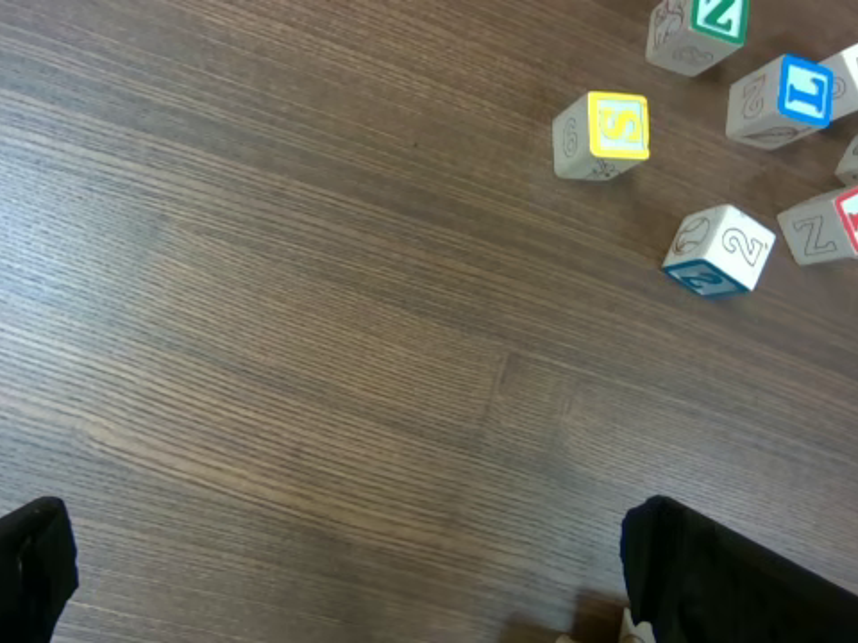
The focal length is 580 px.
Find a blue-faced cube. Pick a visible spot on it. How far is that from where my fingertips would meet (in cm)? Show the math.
Where the fingertips would meet: pixel (355, 528), depth ≈ 9.5 cm
Blue-faced cube: pixel (780, 106), depth ≈ 27.2 cm
Ahead = object depth - fingertip depth = 27.2 - 9.5 = 17.7 cm
Right of the fingertips ≈ 20.0 cm
Down from the fingertips ≈ -13.7 cm
Distance = √(ahead² + right² + down²) = √(17.7² + 20.0² + (-13.7)²) = 30.0 cm
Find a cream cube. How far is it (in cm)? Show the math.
Position in the image: (721, 247)
Opposite edges: (698, 294), (740, 211)
Span in the image = √((740 - 698)² + (294 - 211)²) = 93 px
Real span ≈ 4.2 cm
Distance from the camera = focal length · real span / span in the image = 580 · 4.2 / 93 = 26.2 cm
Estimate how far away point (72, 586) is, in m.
0.096
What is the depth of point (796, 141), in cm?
31.0
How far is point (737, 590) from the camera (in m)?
0.073
